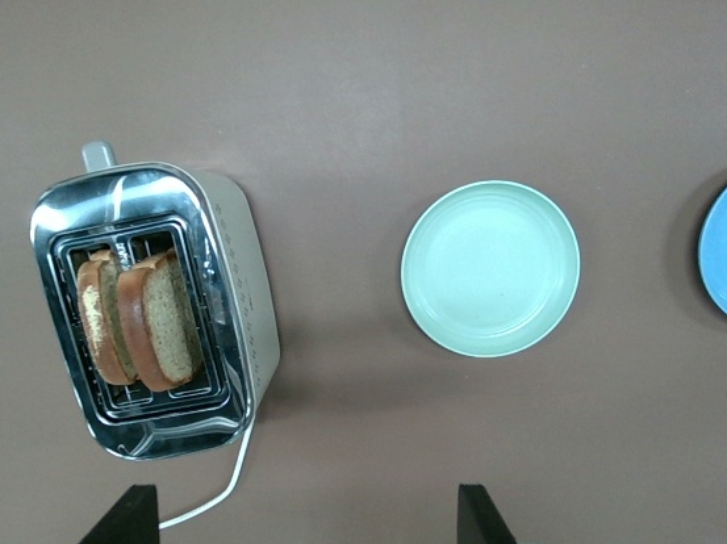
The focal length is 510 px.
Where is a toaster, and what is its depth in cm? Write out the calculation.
Location: (137, 210)
Endpoints: (125, 165), (198, 449)
Size in the image = sqrt((198 - 125)**2 + (449 - 165)**2) = 293 px
True size ~ 24.4 cm
Distance = focal length * true size / size in the image = 510 * 24.4 / 293 = 42.5 cm
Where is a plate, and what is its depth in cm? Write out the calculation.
Location: (491, 256)
Endpoints: (401, 268), (579, 268)
Size in the image = 579 - 401 = 178 px
True size ~ 19.7 cm
Distance = focal length * true size / size in the image = 510 * 19.7 / 178 = 56.4 cm
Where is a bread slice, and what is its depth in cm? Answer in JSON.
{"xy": [99, 271], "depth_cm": 38.0}
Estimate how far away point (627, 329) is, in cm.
59.7
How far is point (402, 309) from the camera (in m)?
0.598
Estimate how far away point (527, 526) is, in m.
0.654
